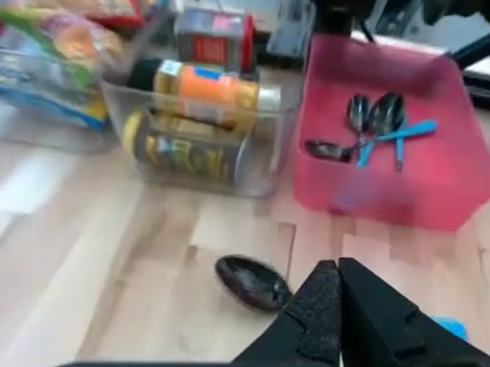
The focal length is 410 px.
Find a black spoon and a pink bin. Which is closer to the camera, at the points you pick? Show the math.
Black spoon: at (250, 277), depth ≈ 30.3 cm
Pink bin: at (428, 196), depth ≈ 35.9 cm
Comparison: 30.3 < 35.9
Answer: black spoon
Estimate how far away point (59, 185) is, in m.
0.365
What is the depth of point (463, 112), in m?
0.449
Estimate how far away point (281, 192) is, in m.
0.401
